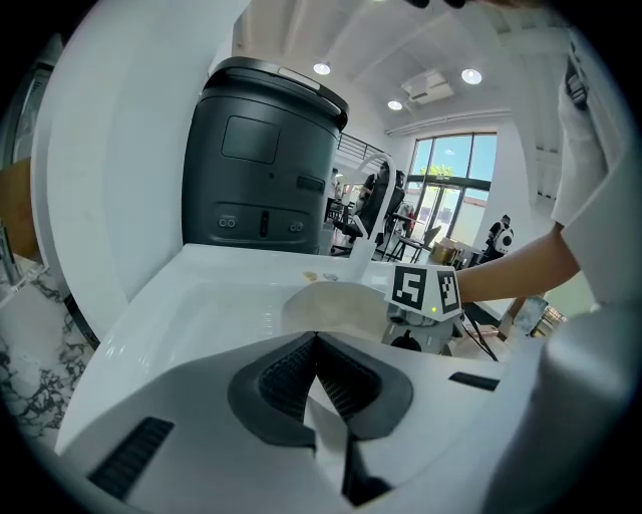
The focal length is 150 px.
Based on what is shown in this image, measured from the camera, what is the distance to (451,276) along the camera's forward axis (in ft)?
0.503

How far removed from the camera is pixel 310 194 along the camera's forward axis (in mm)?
508

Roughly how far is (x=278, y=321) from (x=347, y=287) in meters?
0.181

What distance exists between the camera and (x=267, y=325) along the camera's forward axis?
246mm

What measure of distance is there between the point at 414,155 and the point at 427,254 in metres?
4.226

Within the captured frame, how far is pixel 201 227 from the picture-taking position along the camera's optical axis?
37.8cm

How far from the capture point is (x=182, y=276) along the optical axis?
22.9 centimetres

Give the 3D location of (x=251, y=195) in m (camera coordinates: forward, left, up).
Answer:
(0.410, 0.197, 0.183)

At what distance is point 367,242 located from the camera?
359mm

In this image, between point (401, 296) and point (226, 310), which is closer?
point (401, 296)

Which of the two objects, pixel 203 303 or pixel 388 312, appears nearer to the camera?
pixel 388 312

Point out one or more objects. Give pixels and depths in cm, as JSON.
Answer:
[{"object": "dark grey rounded bin", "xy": [266, 160], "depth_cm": 38.4}]

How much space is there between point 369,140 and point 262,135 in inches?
263.96

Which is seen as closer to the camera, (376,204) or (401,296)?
(401,296)

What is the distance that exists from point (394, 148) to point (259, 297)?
25.369 feet

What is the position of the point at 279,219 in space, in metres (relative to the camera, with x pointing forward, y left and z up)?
(0.486, 0.127, 0.124)

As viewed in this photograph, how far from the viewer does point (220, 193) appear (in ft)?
1.201

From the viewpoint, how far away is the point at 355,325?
1.109 ft
